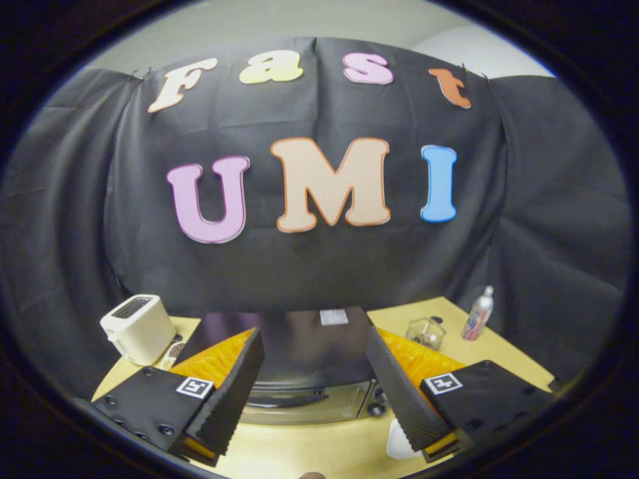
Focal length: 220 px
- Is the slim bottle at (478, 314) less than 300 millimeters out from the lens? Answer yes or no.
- no
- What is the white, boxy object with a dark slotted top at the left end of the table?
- It looks like a toaster.
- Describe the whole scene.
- A two-fingered gripper with black and orange jaws reaches toward a yellowish tabletop, where a dark, boxy oven-like appliance sits between a white appliance on the left and a clear container and a bottle on the right. Behind the table hangs a black cloth with large colorful letters on it. The view is rounded, with dark edges all around.
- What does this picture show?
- A wide, rounded view past a gripper's two jaws shows a table with kitchen items in front of a black curtain decorated with big letters.
